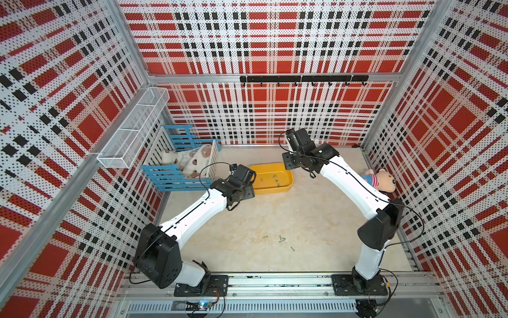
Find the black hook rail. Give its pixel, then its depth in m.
(347, 78), 0.905 m
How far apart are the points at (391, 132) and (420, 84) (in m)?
0.26
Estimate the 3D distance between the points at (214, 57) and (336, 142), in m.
0.87
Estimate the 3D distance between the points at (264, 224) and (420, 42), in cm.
101.6
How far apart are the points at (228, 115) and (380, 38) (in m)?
0.80
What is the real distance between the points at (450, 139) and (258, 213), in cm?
82.0
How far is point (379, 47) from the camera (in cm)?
83.1
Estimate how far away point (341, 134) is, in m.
1.23
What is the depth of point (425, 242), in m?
0.82
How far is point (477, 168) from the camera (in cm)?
61.3
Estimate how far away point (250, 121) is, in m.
1.17
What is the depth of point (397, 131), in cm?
97.9
